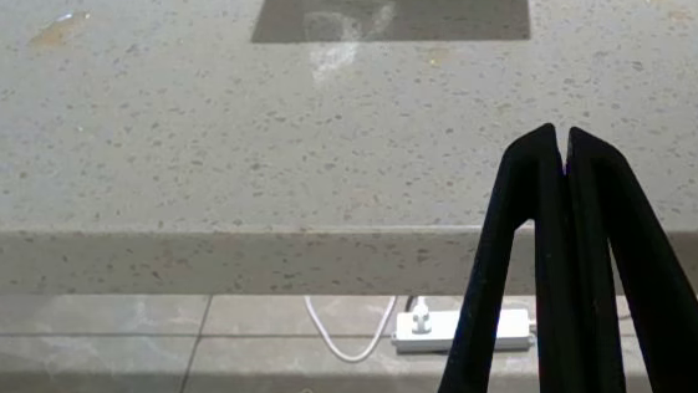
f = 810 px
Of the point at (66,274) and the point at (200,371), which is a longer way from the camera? the point at (200,371)
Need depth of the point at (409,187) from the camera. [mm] approx. 345mm
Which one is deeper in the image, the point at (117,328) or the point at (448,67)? the point at (117,328)
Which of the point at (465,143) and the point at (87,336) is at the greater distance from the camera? the point at (87,336)
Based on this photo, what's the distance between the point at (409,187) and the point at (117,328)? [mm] approx. 1209mm
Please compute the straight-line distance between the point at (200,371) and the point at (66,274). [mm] approx. 1039mm
